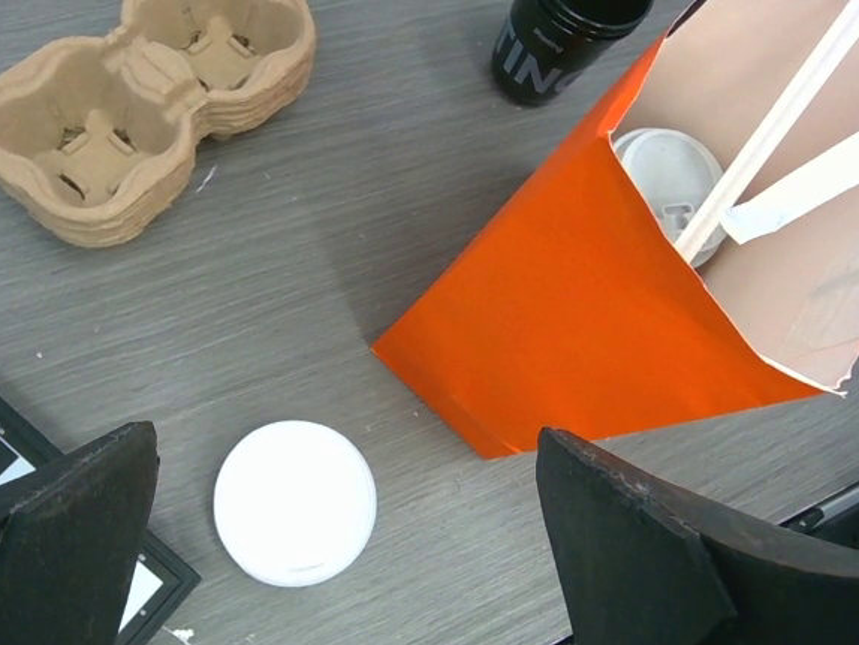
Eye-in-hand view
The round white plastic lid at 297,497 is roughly 0.091 m across.
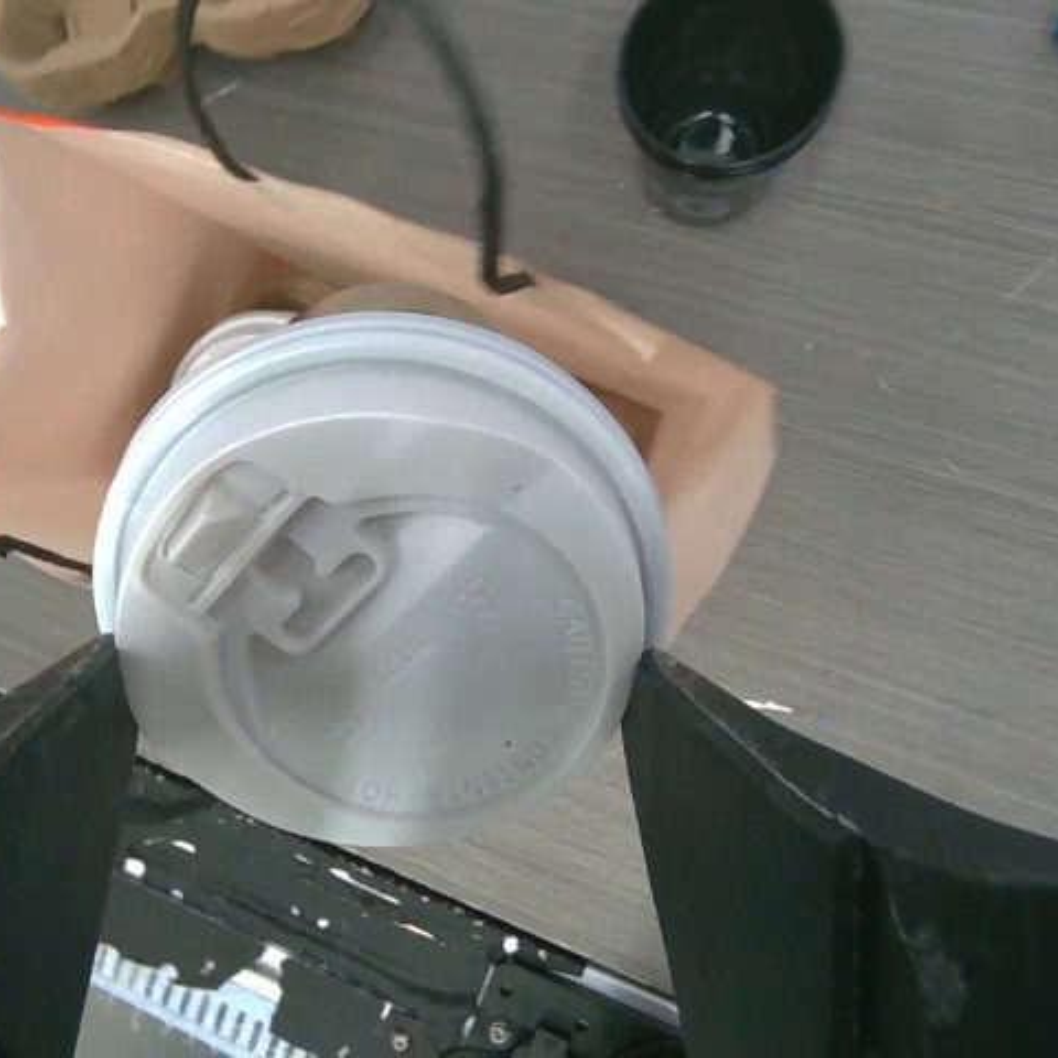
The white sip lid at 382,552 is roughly 0.084 m across.
